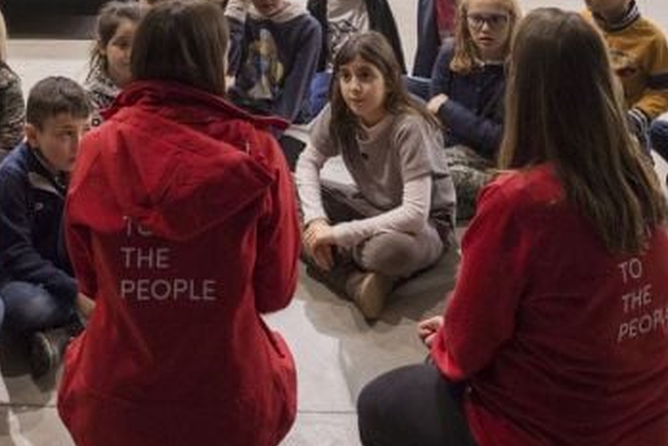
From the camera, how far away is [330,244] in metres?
4.40

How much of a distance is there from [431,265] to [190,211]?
191 cm

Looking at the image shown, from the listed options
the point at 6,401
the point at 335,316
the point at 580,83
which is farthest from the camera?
the point at 335,316

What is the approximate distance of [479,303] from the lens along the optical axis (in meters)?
2.86

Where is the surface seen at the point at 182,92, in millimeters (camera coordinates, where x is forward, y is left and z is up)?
(2875, 299, 257)

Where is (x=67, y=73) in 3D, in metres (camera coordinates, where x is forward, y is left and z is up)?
(6.93, 1.28, 0.72)

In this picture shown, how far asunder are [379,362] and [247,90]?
1.85 m

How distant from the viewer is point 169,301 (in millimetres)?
2884

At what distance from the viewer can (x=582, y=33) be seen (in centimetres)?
279

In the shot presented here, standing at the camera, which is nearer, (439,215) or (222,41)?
(222,41)

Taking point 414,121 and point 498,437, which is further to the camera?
point 414,121

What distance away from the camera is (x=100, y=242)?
2869 millimetres

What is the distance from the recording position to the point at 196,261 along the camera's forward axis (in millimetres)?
2861

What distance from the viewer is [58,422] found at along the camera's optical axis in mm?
3584

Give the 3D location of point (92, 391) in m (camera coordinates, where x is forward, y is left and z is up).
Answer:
(2.98, 0.49, -0.34)

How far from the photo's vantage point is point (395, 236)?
14.3ft

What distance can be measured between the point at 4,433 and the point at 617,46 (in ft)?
8.87

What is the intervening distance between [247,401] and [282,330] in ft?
4.08

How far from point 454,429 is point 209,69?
0.89 metres

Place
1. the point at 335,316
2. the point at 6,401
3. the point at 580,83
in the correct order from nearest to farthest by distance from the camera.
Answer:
1. the point at 580,83
2. the point at 6,401
3. the point at 335,316

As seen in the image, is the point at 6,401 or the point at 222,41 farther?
the point at 6,401

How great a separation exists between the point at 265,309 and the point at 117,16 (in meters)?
2.08

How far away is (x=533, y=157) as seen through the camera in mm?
2853
